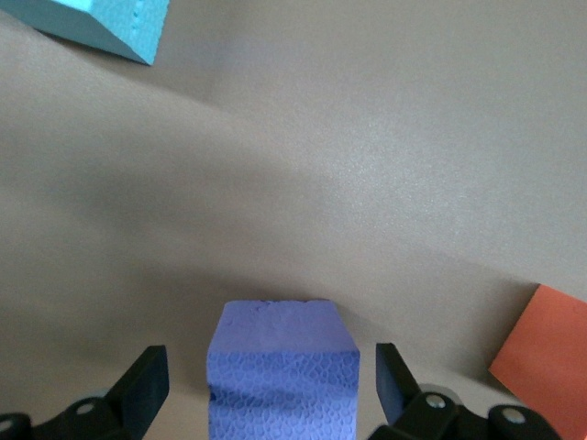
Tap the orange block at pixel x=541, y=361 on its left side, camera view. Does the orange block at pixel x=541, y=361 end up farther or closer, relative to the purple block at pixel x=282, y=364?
farther

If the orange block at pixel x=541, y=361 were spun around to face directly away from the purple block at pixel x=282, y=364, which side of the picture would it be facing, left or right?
right

